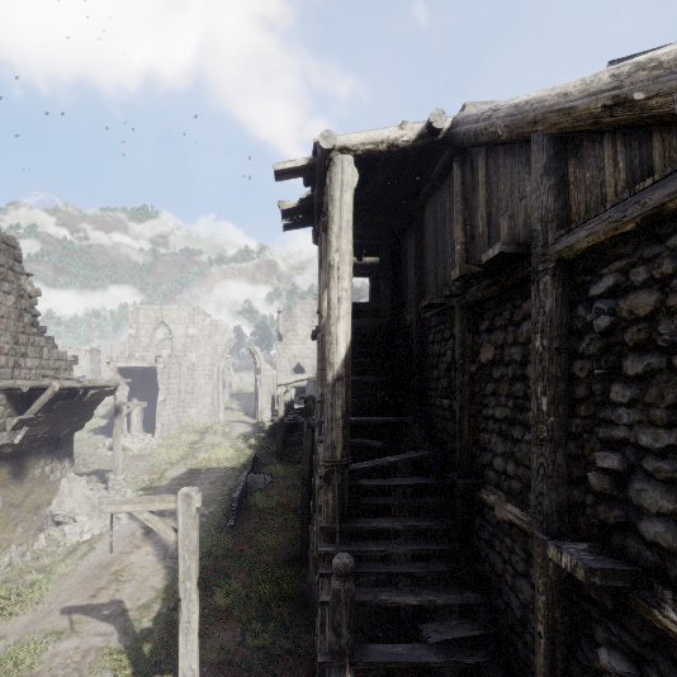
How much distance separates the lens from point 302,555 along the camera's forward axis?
13.2 m

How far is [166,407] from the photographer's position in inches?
1244

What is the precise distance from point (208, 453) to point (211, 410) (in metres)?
10.6

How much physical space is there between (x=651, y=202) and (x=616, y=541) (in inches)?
103

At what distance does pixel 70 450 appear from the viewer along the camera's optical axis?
17.2 metres

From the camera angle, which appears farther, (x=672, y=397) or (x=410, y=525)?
(x=410, y=525)

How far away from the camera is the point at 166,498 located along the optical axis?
6.44 metres

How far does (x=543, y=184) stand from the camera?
14.6ft

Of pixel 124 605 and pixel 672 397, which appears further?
pixel 124 605

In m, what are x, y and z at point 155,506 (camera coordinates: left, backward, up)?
(3.01, -6.40, -2.76)

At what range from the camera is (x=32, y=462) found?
47.0 ft

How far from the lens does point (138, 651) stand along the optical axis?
9.01m

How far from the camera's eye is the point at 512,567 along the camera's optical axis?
4793mm

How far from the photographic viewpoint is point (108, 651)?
8.94m

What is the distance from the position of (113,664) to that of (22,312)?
38.6 feet

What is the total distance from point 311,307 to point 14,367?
25971mm

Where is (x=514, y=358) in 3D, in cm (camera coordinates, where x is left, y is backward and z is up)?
(-219, -515, -26)

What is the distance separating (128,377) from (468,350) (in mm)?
32038

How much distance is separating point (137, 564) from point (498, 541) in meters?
12.7

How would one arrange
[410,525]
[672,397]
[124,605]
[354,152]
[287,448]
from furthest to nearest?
[287,448], [124,605], [354,152], [410,525], [672,397]

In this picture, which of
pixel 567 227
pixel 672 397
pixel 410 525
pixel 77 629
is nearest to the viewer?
pixel 672 397

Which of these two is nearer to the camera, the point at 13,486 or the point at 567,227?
the point at 567,227

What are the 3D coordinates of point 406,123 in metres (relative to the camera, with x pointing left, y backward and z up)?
(-1.13, -7.09, 3.60)
